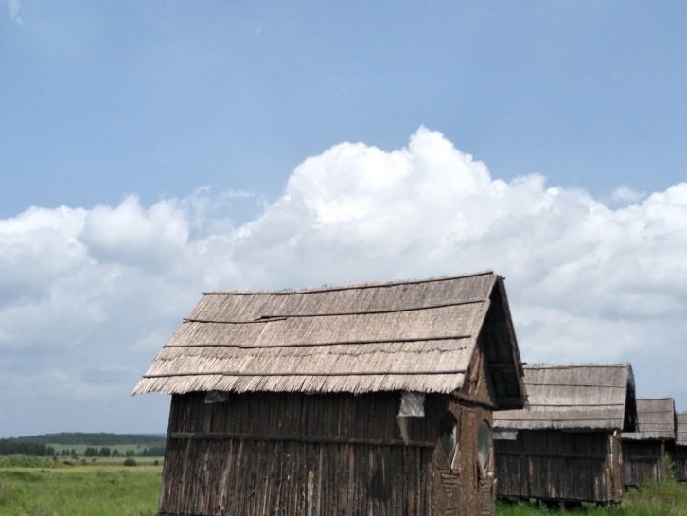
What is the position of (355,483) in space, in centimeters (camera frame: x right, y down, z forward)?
(22, 418, 1280)

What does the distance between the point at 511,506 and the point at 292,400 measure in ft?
41.2

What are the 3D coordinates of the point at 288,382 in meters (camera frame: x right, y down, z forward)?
(-1.07, 2.43, 13.39)

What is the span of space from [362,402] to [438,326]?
2077 mm

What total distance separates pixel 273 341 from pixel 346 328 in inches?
66.1

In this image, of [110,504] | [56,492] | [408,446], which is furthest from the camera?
[56,492]

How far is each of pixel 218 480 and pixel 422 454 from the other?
14.5ft

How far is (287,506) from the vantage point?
13.3m

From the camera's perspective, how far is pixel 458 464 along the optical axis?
529 inches

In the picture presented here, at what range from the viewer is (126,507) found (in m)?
21.8

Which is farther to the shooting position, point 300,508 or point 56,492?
point 56,492

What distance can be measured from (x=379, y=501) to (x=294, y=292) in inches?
234

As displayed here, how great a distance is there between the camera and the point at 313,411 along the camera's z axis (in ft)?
44.3

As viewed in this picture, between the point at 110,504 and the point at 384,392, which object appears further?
the point at 110,504

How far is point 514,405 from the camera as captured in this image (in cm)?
1656

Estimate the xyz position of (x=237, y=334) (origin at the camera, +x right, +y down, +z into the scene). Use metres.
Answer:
(-2.41, 1.75, 15.73)

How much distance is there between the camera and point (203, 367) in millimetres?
14728

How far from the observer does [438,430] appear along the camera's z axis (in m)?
12.6

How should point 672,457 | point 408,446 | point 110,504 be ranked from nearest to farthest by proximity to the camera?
point 408,446
point 110,504
point 672,457

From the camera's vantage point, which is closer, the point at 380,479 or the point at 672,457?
the point at 380,479

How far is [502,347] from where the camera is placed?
15.6m

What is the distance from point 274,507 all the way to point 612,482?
15282mm

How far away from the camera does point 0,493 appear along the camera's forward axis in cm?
2349
